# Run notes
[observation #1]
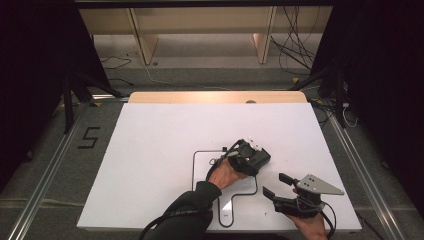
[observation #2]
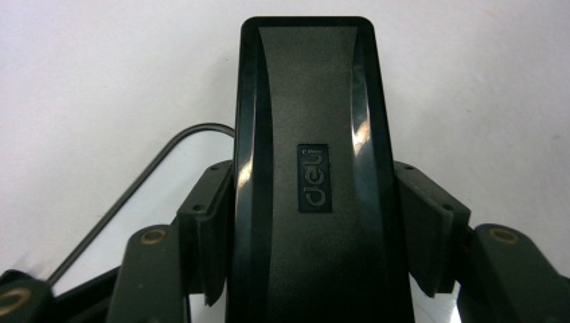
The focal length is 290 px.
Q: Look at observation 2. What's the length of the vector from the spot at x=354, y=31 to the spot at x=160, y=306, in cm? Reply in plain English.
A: About 9.2 cm, straight-line.
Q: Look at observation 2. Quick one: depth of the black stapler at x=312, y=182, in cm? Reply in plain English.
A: The camera is 8.0 cm from the black stapler at x=312, y=182.
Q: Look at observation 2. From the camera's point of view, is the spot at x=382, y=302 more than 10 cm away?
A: No
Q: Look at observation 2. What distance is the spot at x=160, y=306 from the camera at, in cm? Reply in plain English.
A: 4.4 cm.
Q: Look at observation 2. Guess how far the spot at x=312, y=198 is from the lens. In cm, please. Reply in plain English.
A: Roughly 7.8 cm from the viewpoint.
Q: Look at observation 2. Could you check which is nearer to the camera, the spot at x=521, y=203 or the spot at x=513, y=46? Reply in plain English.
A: The spot at x=521, y=203 is nearer.
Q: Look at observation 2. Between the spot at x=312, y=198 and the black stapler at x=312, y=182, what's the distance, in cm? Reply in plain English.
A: Around 0.4 cm.
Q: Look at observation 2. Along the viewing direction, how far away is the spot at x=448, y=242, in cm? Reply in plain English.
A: It's roughly 6.3 cm from the lens.
